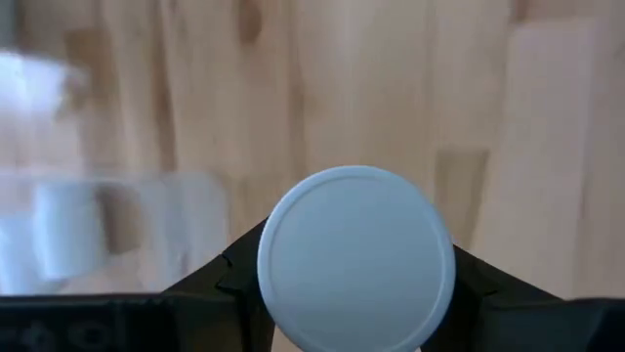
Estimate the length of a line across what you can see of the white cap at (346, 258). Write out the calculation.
Real size ≈ 4.1 cm
Opposite edges: (258, 259), (453, 257)
Size in the image = sqrt((453 - 258)^2 + (259 - 257)^2) = 195 px
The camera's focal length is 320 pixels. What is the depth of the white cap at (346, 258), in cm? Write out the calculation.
Depth = focal length * real size / size in the image = 320 * 4.1 / 195 = 6.7 cm
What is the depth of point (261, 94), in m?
0.214
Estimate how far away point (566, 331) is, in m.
0.043
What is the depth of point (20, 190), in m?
0.268
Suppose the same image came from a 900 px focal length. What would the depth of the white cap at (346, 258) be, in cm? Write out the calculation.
Depth = focal length * real size / size in the image = 900 * 4.1 / 195 = 18.9 cm
